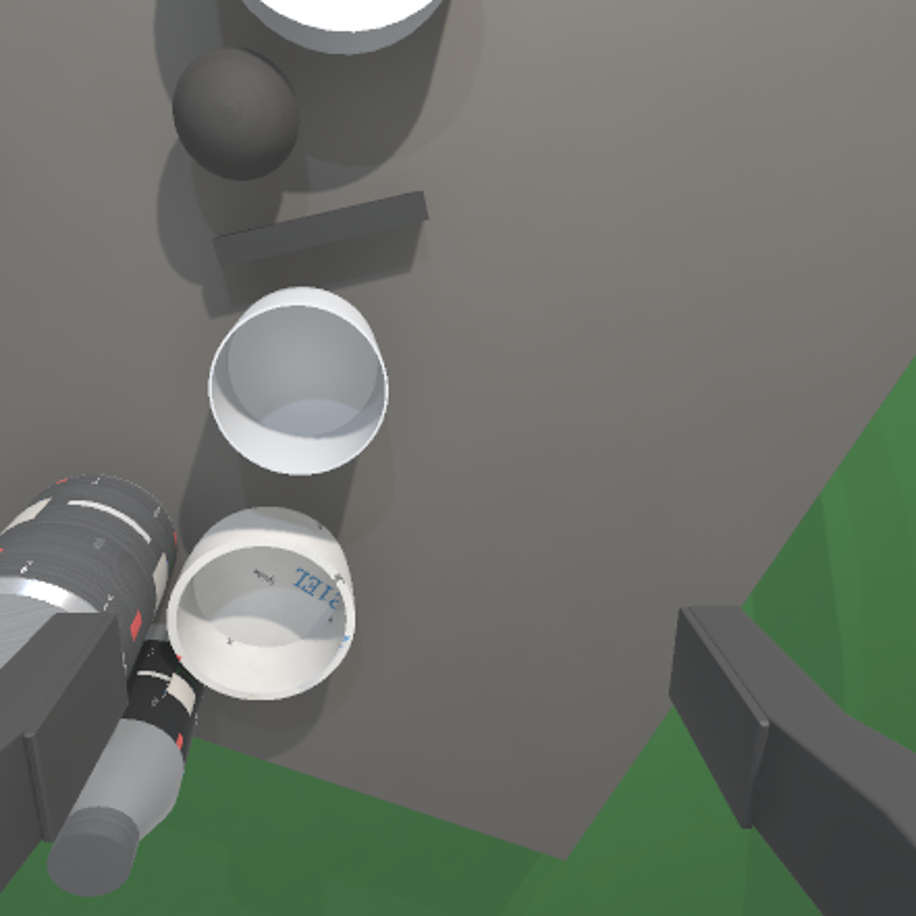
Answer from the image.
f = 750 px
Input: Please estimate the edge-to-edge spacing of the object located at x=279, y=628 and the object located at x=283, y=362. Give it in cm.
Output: 3.8 cm.
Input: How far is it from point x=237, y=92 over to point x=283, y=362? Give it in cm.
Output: 11.7 cm.
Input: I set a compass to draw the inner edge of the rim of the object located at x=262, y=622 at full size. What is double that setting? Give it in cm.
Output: 7.8 cm.
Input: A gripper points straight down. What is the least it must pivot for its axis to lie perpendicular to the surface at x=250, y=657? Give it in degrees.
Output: 85°.
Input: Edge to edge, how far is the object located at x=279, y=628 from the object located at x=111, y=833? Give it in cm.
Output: 0.8 cm.
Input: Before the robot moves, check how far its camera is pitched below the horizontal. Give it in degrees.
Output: 68°.
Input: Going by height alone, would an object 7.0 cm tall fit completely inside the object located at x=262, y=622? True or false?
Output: False.
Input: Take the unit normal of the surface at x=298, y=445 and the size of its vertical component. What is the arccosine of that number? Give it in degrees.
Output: 89°.
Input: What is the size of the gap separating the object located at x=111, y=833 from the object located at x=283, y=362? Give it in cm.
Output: 12.1 cm.
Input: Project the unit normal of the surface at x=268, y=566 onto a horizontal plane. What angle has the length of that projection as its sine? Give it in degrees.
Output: 0°.
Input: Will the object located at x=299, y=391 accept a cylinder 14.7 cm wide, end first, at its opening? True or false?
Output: False.
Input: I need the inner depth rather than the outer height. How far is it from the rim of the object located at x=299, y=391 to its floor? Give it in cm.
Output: 4.9 cm.
